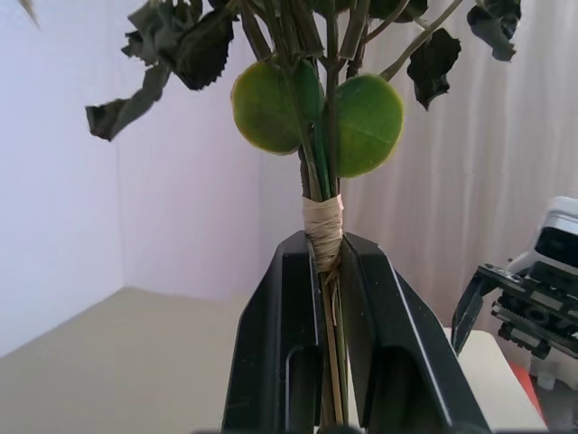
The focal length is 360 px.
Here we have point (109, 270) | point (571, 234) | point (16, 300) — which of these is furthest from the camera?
point (109, 270)

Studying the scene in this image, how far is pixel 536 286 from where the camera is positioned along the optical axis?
233 mm

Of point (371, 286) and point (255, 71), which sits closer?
point (371, 286)

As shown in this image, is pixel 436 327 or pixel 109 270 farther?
pixel 109 270

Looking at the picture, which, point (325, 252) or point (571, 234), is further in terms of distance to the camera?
point (571, 234)

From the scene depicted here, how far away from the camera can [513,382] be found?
1.641 feet

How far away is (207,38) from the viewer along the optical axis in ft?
0.316

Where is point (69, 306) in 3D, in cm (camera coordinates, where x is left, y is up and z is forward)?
(44.0, -17.8, 70.5)

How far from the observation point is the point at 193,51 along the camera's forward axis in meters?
0.097

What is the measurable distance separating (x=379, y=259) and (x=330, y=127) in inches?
1.39

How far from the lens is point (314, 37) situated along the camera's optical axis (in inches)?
3.39

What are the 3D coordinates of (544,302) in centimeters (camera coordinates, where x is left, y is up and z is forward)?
(-16.6, -5.5, 22.8)

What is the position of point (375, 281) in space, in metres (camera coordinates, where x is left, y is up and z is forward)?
(-0.017, -0.013, 0.071)

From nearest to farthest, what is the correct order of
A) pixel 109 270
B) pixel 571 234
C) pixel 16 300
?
pixel 571 234
pixel 16 300
pixel 109 270

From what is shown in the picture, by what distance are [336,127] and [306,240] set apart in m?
0.030

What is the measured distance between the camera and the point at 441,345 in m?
0.062

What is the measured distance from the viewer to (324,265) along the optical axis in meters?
0.095

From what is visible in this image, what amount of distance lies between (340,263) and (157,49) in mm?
77

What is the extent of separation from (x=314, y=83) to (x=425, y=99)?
48mm

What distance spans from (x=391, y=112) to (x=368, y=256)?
3.7cm

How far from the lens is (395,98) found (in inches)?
3.56

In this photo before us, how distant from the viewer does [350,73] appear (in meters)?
0.097

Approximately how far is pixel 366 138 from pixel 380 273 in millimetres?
35
